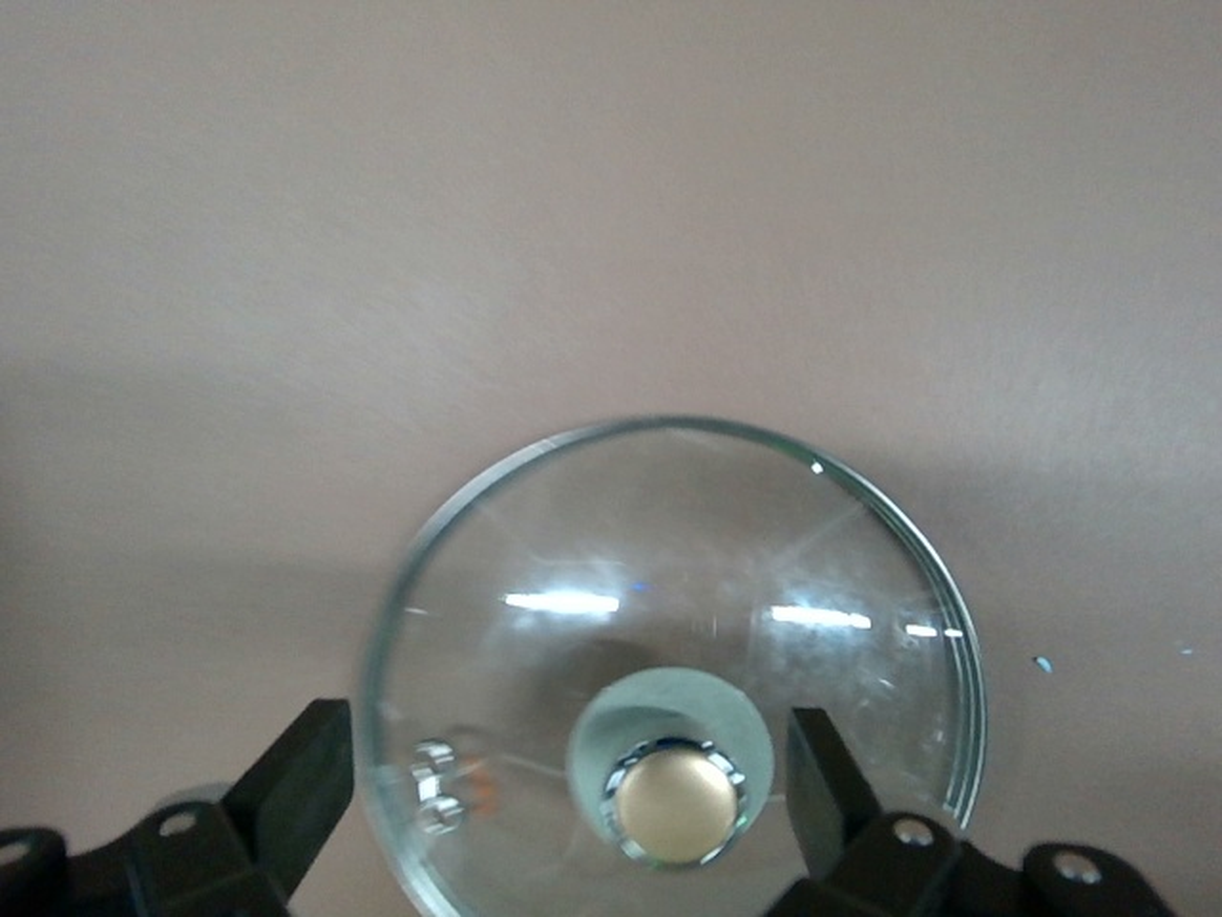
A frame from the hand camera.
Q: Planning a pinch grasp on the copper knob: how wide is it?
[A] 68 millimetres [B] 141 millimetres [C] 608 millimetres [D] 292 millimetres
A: A
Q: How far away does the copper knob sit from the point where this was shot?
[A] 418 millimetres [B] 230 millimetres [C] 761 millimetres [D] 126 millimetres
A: B
